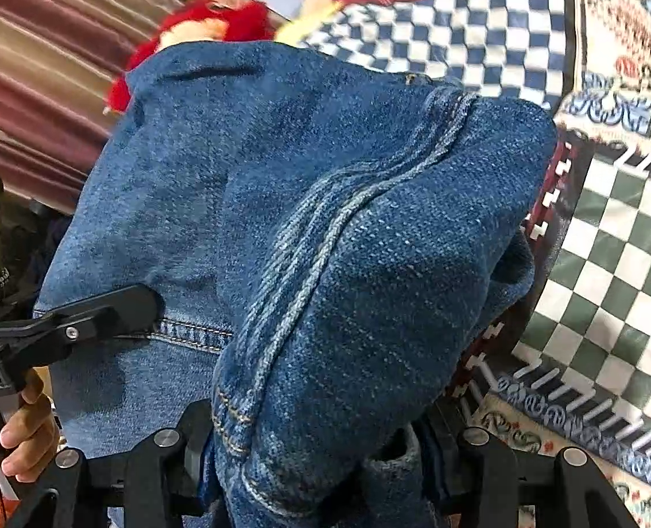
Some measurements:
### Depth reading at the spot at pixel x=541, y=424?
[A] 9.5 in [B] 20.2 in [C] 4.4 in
C

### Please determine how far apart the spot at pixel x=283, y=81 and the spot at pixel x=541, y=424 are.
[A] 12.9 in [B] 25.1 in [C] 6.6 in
C

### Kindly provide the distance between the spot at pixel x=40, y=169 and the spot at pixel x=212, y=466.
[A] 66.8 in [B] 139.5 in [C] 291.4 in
A

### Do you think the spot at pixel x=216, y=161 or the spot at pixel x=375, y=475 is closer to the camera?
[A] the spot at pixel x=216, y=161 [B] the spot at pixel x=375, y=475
B

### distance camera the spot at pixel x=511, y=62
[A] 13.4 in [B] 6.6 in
B

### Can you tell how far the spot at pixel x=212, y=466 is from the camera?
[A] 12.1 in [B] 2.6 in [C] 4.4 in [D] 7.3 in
B

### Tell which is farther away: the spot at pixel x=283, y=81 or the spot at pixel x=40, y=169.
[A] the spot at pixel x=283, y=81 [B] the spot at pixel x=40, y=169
B

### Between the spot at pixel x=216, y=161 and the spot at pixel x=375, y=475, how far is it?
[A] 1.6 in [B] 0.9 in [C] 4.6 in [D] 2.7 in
C

